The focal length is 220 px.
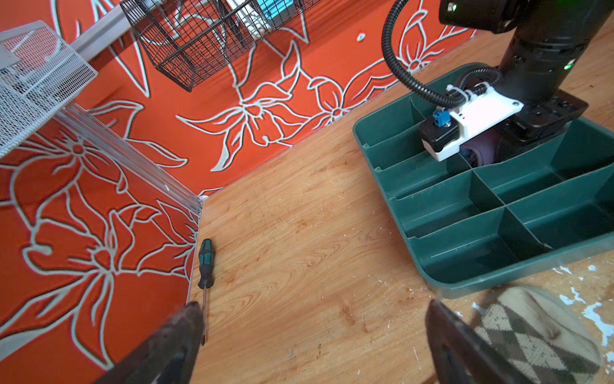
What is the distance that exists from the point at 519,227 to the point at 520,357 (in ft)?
0.404

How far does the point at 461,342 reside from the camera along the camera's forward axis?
72 mm

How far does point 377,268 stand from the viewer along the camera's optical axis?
1.120 feet

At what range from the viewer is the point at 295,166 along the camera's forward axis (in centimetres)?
57.1

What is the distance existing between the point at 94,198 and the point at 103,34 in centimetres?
29.1

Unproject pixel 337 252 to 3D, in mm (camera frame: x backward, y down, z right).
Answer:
(-388, 98, 54)

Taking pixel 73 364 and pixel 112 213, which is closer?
pixel 73 364

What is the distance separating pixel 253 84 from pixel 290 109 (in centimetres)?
10.9

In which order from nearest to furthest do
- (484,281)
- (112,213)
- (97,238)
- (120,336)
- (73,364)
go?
(484,281) < (73,364) < (120,336) < (97,238) < (112,213)

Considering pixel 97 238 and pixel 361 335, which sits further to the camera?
pixel 97 238

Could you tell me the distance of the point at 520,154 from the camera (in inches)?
10.80

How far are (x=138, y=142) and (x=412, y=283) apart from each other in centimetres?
66.2

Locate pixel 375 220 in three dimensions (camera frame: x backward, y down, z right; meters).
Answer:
(-0.386, 0.047, 0.120)

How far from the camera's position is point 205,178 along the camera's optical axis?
2.172 ft

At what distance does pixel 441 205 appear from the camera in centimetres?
32.7

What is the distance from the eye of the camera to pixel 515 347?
0.227m

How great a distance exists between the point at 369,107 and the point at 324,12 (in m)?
0.224

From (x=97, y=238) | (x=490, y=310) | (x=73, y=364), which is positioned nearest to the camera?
(x=490, y=310)

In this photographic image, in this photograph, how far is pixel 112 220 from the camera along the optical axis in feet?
1.553

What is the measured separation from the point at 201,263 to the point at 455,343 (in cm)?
50.6

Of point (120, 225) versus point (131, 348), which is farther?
point (120, 225)

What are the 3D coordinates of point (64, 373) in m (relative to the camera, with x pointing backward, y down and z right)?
(-0.323, 0.238, -0.340)

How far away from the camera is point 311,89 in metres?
0.562
